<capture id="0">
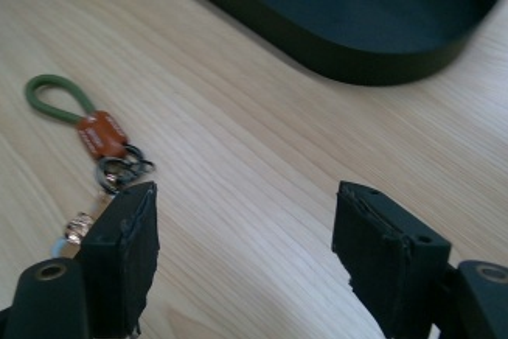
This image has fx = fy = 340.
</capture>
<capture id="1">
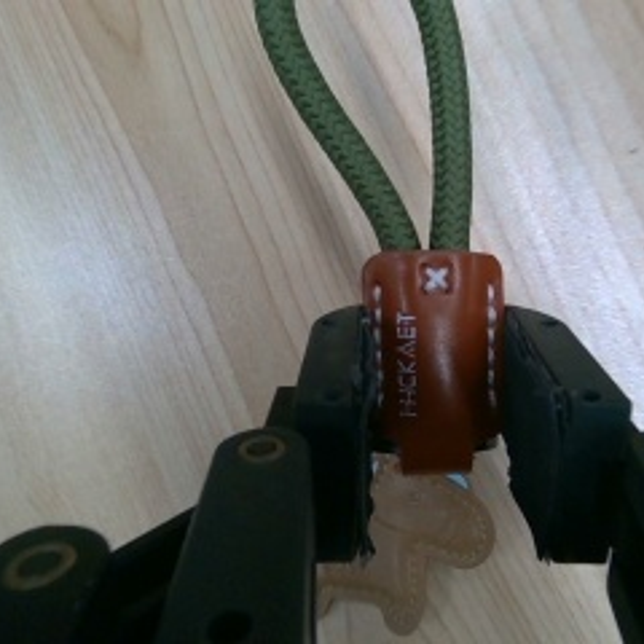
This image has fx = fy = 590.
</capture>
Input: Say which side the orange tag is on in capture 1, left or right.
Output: Right
